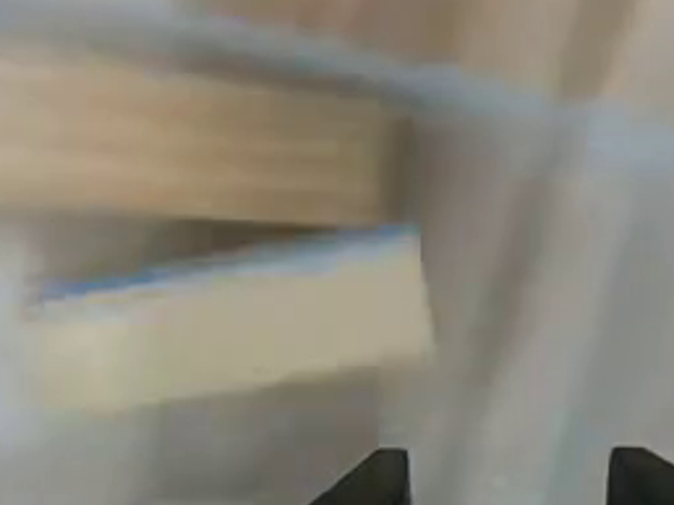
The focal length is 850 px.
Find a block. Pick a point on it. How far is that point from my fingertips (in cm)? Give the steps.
Where the fingertips would meet: pixel (506, 491), depth ≈ 11.0 cm
Block: pixel (92, 134), depth ≈ 15.0 cm
Forward = object depth − fingertip depth = 15.0 − 11.0 = 4.0 cm
Right of the fingertips ≈ -7.0 cm
Down from the fingertips ≈ -5.6 cm
Distance = √(forward² + right² + down²) = √(4.0² + (-7.0)² + (-5.6)²) = 9.8 cm
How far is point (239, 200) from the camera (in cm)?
16.5
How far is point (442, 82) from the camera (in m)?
0.184
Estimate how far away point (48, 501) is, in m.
0.182
